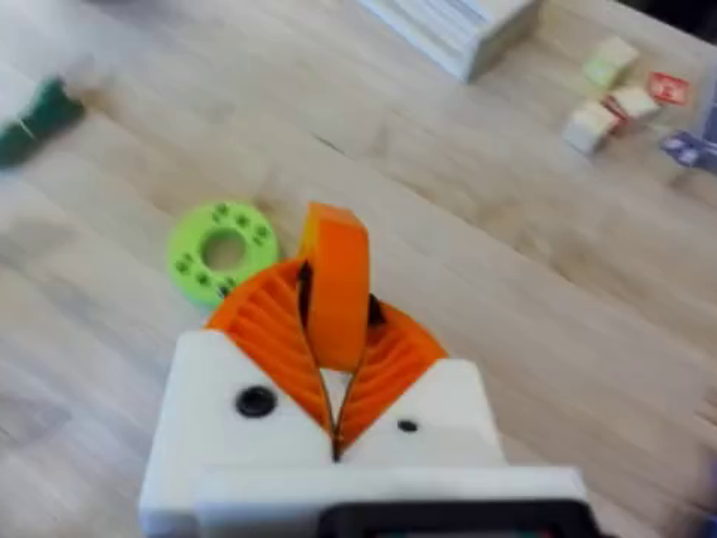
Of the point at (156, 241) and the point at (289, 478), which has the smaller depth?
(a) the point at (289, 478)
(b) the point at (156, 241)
a
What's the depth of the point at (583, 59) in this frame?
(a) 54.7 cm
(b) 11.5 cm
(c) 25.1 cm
a
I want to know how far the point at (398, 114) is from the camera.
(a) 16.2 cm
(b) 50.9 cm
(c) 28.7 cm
b
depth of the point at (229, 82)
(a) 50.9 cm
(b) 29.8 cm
a
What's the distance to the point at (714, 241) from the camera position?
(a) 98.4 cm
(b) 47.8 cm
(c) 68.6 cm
b
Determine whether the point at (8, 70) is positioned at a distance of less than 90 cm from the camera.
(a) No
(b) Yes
b
